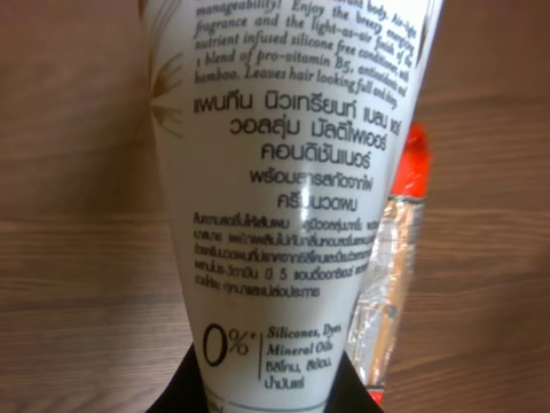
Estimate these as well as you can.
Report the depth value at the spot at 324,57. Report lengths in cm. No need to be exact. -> 6 cm, roughly.
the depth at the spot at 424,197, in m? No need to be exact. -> Roughly 0.35 m from the viewpoint.
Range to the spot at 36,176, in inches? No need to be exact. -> Close to 11 in.
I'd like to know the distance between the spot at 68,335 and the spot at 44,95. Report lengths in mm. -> I'd say 202 mm.
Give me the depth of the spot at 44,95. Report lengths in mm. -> It's 283 mm away.
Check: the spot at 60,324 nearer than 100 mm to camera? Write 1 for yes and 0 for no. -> 0
